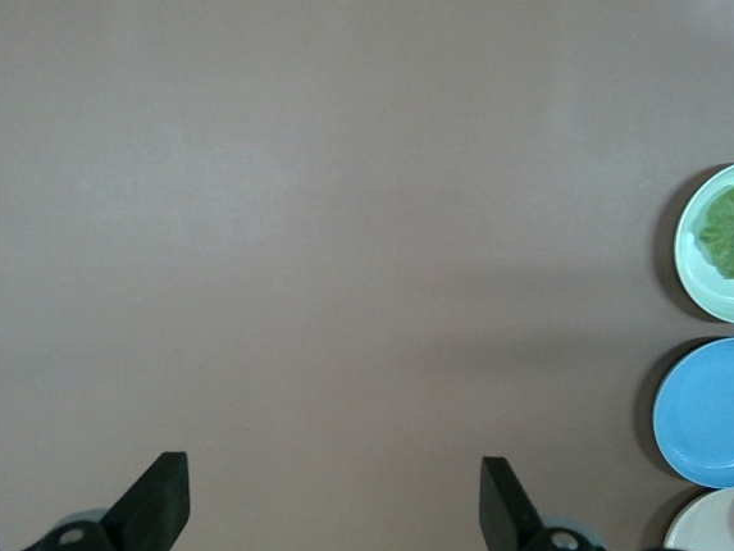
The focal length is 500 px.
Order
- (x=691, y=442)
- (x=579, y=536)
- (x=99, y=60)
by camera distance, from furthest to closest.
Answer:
(x=691, y=442), (x=99, y=60), (x=579, y=536)

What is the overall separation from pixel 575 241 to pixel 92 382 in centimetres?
63.1

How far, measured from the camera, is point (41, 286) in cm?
60.9

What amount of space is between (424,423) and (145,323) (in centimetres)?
37.4

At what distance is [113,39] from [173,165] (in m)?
0.159

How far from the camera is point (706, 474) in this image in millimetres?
625

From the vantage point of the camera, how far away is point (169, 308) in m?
0.613

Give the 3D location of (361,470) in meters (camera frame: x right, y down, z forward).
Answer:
(-0.007, 0.254, 0.635)

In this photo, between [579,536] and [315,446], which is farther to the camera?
[315,446]

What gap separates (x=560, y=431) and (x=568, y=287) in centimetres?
18.7

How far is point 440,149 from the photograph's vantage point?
0.601 metres

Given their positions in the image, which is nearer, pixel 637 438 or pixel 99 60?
pixel 99 60

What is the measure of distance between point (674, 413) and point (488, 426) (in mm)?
235

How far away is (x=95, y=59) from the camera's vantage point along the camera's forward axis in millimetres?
587

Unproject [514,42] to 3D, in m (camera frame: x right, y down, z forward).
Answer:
(0.174, -0.274, 0.591)

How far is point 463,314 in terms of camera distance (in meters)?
0.618

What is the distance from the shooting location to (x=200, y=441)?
2.064 feet

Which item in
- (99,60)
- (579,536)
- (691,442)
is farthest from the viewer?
(691,442)

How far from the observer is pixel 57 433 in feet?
2.054

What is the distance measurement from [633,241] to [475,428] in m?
0.306

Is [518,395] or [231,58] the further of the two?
[518,395]

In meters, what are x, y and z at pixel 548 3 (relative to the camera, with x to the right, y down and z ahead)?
(0.213, -0.319, 0.588)

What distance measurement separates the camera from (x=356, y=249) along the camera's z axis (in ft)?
2.000
